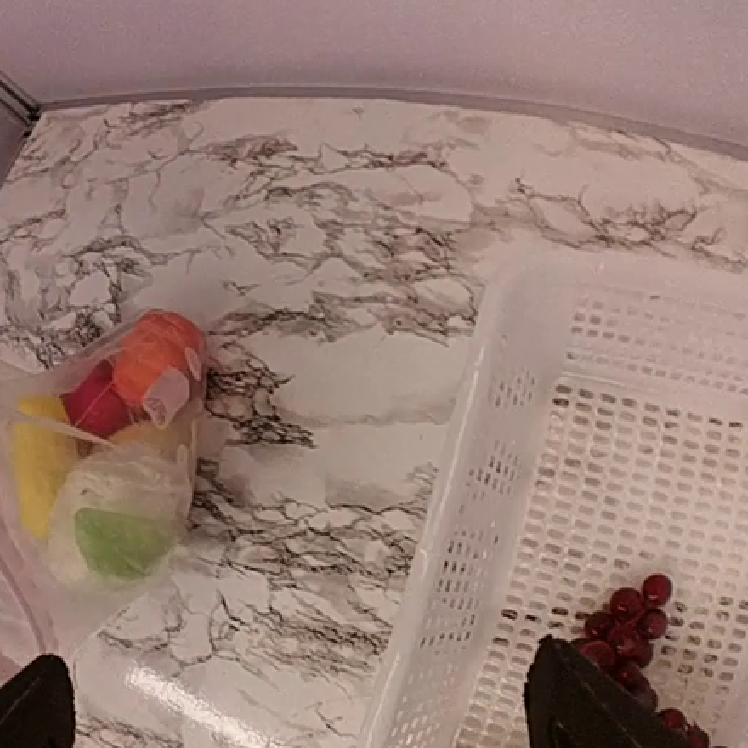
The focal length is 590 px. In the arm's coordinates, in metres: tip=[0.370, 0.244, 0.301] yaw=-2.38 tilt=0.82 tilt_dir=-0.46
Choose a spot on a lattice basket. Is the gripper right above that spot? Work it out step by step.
Lattice basket: pixel (645, 415)
Spot straight below the gripper: (437, 608)
Error right in the picture ~ 0.142 m
Error up in the picture ~ 0.107 m
Picture right, in the arm's axes = (cos(yaw), sin(yaw)) = (cos(-2.38), sin(-2.38)) = (-0.724, -0.690)
Picture up, in the arm's axes = (-sin(yaw), cos(yaw)) = (0.690, -0.724)
Move = error right * picture right + error up * picture up = 0.142 * (-0.724, -0.690) + 0.107 * (0.690, -0.724) = (-0.029, -0.175) m
Goal = tip + move = (0.370, 0.244) + (-0.029, -0.175) = (0.341, 0.069) m
Length of the move = sqrt((-0.029)**2 + (-0.175)**2) = 0.177 m
Lined up (within 0.02 m)? 0.177 >= 0.02, so no
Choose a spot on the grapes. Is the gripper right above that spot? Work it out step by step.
Grapes: pixel (628, 612)
Spot straight below the gripper: (437, 608)
Error right in the picture ~ 0.112 m
Error up in the picture ~ -0.017 m
Picture right, in the arm's axes = (cos(yaw), sin(yaw)) = (cos(-2.38), sin(-2.38)) = (-0.724, -0.690)
Picture up, in the arm's axes = (-sin(yaw), cos(yaw)) = (0.690, -0.724)
Move = error right * picture right + error up * picture up = 0.112 * (-0.724, -0.690) + (-0.017) * (0.690, -0.724) = (-0.093, -0.065) m
Goal = tip + move = (0.370, 0.244) + (-0.093, -0.065) = (0.277, 0.179) m
Length of the move = sqrt((-0.093)**2 + (-0.065)**2) = 0.113 m
Lined up (within 0.02 m)? 0.113 >= 0.02, so no
